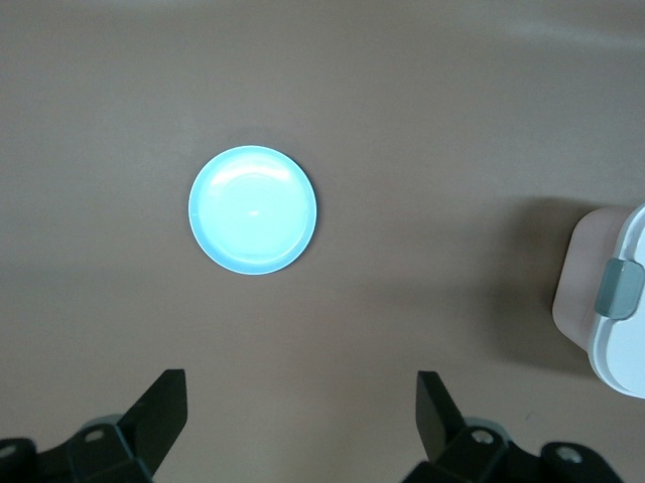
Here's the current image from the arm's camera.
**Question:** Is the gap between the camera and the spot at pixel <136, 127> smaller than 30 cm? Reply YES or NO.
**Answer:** NO

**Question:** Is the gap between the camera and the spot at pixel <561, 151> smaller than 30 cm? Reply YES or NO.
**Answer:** NO

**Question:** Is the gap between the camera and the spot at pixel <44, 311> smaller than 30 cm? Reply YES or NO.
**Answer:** NO

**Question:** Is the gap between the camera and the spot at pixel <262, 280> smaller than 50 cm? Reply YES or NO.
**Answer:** NO

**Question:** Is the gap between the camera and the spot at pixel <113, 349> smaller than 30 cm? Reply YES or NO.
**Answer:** NO

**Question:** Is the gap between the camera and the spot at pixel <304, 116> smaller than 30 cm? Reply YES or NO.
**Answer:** NO

